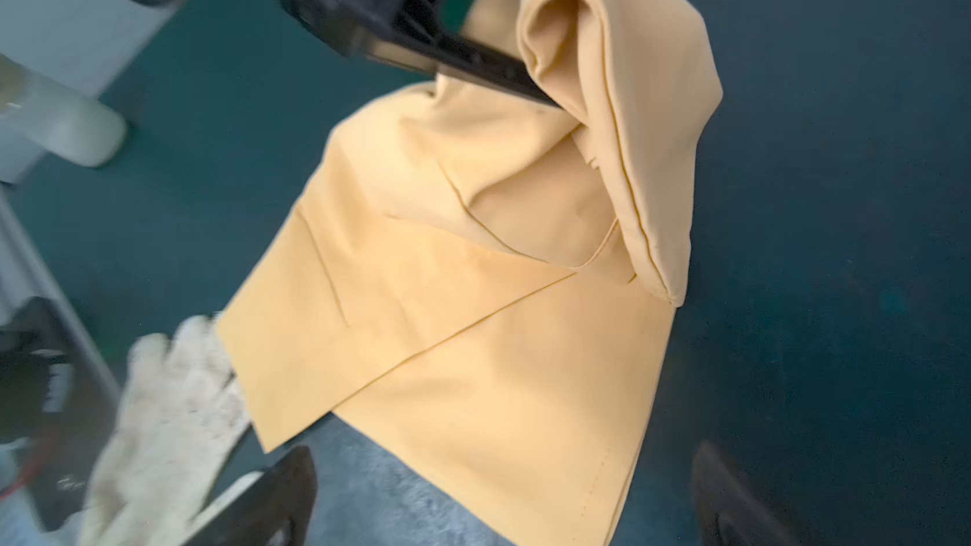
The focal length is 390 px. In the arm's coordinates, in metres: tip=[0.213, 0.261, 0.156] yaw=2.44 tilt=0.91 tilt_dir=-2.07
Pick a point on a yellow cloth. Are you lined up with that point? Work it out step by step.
Yellow cloth: pixel (457, 300)
Where the gripper would land, going straight down: (558, 444)
Error right in the image ≈ -0.062 m
Error up in the image ≈ 0.083 m
Image right, in the arm's axes = (cos(yaw), sin(yaw)) = (cos(2.44), sin(2.44)) = (-0.764, 0.645)
Image up, in the arm's axes = (-sin(yaw), cos(yaw)) = (-0.645, -0.764)
Move = error right × image right + error up × image up = -0.062 × (-0.764, 0.645) + 0.083 × (-0.645, -0.764) = (-0.006, -0.103) m
Goal = tip + move = (0.213, 0.261) + (-0.006, -0.103) = (0.207, 0.158) m
Length of the move = √((-0.006)² + (-0.103)²) = 0.103 m
Lined up (within 0.02 m)? 0.103 ≥ 0.02, so no
